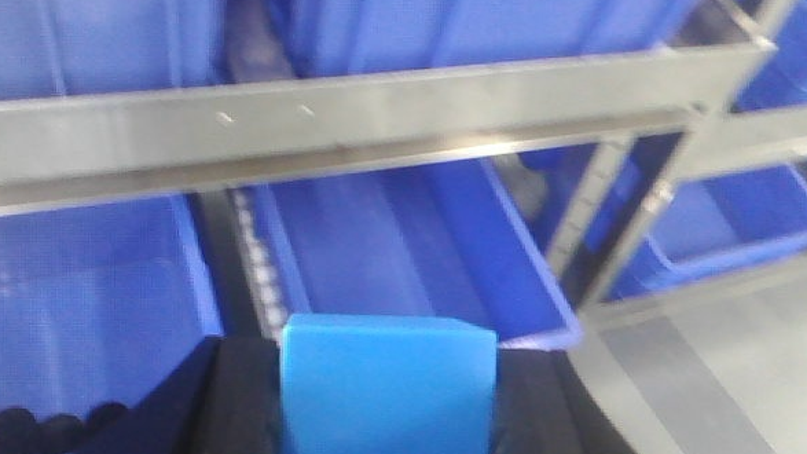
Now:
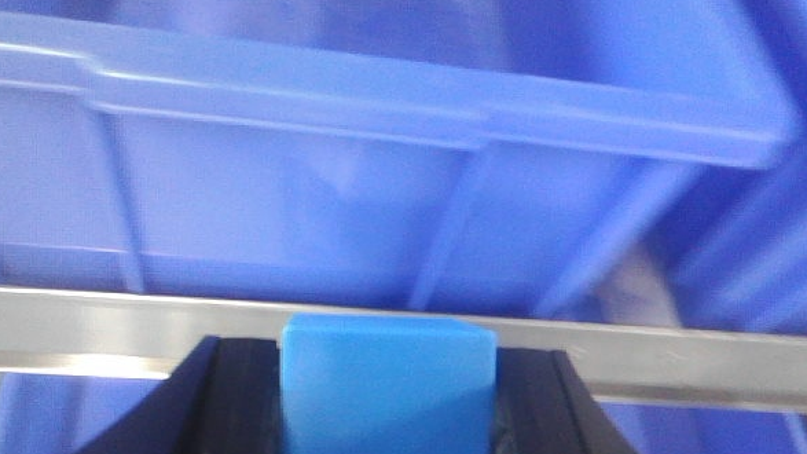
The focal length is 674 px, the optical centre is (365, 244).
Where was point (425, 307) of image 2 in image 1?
[71, 87]
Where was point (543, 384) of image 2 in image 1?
on the gripper
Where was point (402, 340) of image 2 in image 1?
moved
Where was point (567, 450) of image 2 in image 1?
on the gripper
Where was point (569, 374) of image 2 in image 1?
on the gripper
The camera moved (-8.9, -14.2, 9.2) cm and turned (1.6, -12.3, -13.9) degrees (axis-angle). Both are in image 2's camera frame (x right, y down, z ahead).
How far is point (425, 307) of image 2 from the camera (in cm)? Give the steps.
Same point in image 1: (71, 87)
Lens distortion: small
With the camera's turn undone = (71, 87) rotated by (-1.6, 12.3, 13.9) degrees = (271, 71)
Parallax in y = 71 - 307 = -236 px
Pixels from centre = 71 - 244 = -173 px
Depth = (focal length * move down - pixels from centre * move ahead) / parallax = (674 * (-14.2) - (-173) * 9.2) / (-236) = (-9570.8 - (-1591.6)) / (-236) = -7979.2 / (-236) = 33.8 cm
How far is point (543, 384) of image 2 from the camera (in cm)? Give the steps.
Same point in image 1: it moves with the camera, so can't triangulate
Depth by eye ≈ 10.1 cm
